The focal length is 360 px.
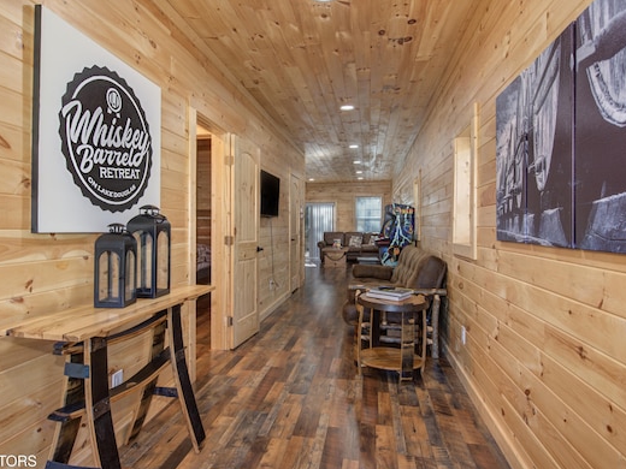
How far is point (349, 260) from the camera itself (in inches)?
382

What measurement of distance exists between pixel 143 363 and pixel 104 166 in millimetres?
1199

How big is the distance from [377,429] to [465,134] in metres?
2.21

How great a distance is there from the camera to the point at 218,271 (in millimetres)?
3454

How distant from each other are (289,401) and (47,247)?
5.66 feet

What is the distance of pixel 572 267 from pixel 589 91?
59 cm

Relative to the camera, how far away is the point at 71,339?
1.22 m

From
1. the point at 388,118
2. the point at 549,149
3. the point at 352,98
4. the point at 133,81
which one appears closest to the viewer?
the point at 549,149

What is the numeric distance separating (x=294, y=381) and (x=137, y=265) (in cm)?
158

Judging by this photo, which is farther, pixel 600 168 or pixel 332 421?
pixel 332 421

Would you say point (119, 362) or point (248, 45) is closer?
point (119, 362)

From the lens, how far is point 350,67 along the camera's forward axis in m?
3.12

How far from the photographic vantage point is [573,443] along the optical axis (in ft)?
4.24

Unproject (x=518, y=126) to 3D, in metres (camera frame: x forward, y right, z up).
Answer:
(1.69, 0.96, 0.50)

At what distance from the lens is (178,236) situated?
2.53 meters

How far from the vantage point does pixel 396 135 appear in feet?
18.2

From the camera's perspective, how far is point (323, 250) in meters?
10.3

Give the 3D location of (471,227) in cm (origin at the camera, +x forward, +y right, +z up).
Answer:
(248, 108, 5)

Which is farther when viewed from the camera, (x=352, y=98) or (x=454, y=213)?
(x=352, y=98)

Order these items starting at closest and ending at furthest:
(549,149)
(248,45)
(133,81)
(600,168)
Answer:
(600,168) < (549,149) < (133,81) < (248,45)

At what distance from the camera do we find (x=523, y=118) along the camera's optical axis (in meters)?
1.63

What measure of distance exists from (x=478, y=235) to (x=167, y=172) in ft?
6.75

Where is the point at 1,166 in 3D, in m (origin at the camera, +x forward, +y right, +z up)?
(1.33, -1.14, 0.25)
